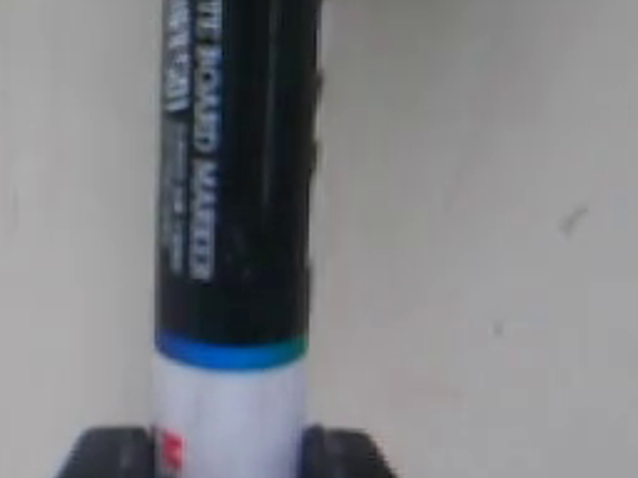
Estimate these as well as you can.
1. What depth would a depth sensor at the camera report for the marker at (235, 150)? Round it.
approximately 10 centimeters
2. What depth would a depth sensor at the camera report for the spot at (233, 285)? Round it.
approximately 10 centimeters
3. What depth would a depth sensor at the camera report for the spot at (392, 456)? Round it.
approximately 16 centimeters
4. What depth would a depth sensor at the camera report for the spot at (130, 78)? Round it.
approximately 15 centimeters
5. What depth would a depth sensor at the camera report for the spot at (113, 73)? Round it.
approximately 15 centimeters
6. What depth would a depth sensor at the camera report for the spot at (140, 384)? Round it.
approximately 17 centimeters
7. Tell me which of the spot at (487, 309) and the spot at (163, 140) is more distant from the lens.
the spot at (487, 309)
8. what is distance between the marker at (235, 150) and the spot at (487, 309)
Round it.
approximately 7 centimeters
